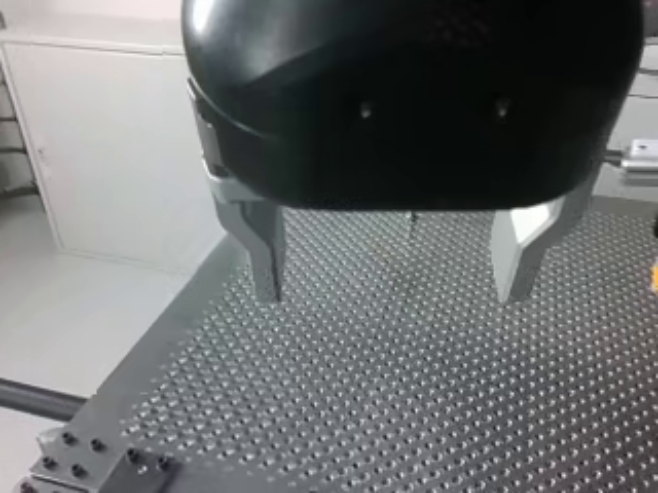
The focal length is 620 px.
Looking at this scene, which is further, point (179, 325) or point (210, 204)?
point (210, 204)

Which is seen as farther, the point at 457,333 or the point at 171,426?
the point at 457,333

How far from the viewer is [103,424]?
61.0 cm

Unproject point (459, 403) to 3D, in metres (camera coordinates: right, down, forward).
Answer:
(0.133, 0.160, 0.630)

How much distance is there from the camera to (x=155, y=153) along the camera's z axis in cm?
189.0

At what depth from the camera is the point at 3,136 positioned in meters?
2.326

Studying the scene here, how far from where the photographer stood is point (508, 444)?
58.5 cm

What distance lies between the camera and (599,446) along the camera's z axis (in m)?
0.582

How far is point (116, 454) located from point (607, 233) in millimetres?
725

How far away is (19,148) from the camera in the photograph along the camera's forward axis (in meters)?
2.335

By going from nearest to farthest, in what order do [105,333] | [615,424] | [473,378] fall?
[615,424]
[473,378]
[105,333]

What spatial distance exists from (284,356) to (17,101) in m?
1.638

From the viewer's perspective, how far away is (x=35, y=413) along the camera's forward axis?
26.96 inches

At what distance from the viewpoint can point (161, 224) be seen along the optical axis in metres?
2.044

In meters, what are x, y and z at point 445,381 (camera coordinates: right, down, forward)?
(0.123, 0.143, 0.657)

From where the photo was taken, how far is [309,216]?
96.0 centimetres

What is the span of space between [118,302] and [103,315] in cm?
6.8

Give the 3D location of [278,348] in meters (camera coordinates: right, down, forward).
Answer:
(-0.057, 0.115, 0.704)

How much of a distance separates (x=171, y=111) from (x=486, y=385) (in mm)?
1394

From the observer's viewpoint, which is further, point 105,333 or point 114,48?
point 105,333

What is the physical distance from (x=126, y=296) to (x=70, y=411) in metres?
1.436

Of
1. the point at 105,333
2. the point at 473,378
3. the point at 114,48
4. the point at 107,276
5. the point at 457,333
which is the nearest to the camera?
the point at 473,378

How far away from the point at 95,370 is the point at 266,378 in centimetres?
127.0
